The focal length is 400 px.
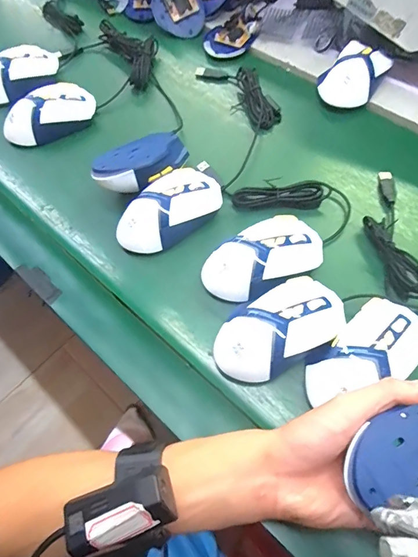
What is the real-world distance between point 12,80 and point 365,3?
50.7 cm

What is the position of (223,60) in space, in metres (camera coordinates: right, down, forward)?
(0.022, -0.342, 0.621)

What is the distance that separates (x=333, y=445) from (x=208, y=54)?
23.53 inches

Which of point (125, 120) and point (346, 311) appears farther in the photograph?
point (125, 120)

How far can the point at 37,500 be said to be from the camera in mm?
294

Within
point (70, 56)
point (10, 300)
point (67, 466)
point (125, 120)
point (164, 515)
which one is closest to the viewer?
point (164, 515)

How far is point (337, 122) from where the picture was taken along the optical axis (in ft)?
1.882

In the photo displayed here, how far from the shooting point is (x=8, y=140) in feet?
1.785

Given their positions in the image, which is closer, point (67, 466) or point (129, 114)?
point (67, 466)

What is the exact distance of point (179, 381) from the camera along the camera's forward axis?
36.6 cm

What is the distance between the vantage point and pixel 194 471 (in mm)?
287

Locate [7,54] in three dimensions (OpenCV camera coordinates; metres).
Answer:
(-0.307, -0.342, 0.603)

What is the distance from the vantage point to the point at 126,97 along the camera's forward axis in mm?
586

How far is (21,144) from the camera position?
0.548 metres

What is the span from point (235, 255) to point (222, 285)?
0.106 feet

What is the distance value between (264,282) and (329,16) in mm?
523

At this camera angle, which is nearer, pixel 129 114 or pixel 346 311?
pixel 346 311

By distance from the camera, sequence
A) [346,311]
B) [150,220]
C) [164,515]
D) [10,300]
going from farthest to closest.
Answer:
[10,300] > [150,220] > [346,311] > [164,515]

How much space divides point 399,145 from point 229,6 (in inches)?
14.59

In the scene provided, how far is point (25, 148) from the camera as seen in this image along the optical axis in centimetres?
54.4

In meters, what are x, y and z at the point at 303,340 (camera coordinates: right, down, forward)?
(0.081, 0.053, 0.339)

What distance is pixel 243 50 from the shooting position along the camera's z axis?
62.5 cm

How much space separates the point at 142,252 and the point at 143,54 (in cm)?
35.6
